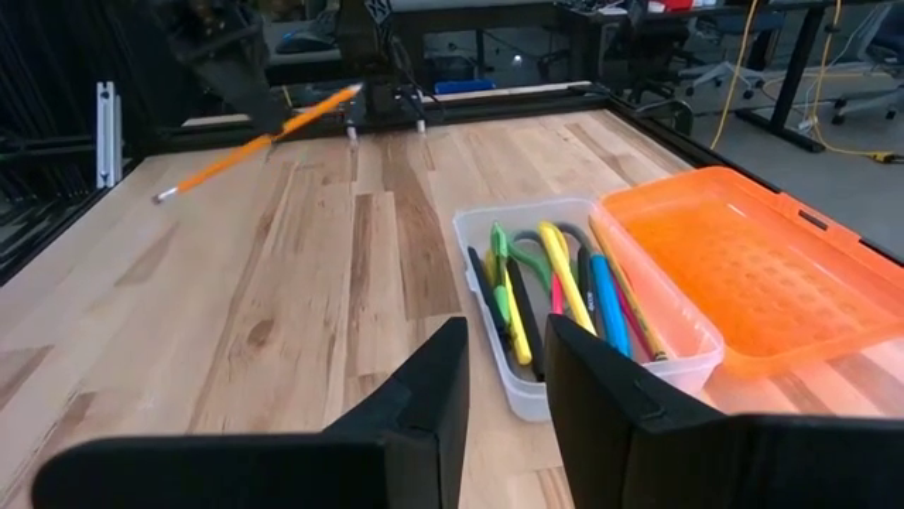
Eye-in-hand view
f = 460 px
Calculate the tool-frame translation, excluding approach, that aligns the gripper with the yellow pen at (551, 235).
right 6.4 centimetres / down 6.0 centimetres
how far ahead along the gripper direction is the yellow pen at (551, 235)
26.0 centimetres
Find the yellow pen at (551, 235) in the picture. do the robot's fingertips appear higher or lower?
lower
